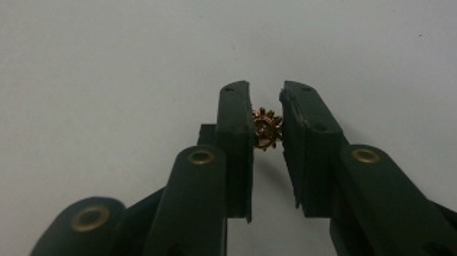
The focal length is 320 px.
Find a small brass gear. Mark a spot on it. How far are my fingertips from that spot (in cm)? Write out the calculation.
Where the fingertips would meet: at (262, 107), depth ≈ 11.2 cm
Small brass gear: at (265, 128), depth ≈ 10.1 cm
Forward = object depth − fingertip depth = 10.1 − 11.2 = -1.1 cm
Right of the fingertips ≈ 0.0 cm
Down from the fingertips ≈ 0.6 cm
Distance = √(forward² + right² + down²) = √((-1.1)² + 0.0² + 0.6²) = 1.3 cm
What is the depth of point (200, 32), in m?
0.16
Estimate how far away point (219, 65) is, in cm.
15.0
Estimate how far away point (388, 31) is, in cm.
15.2
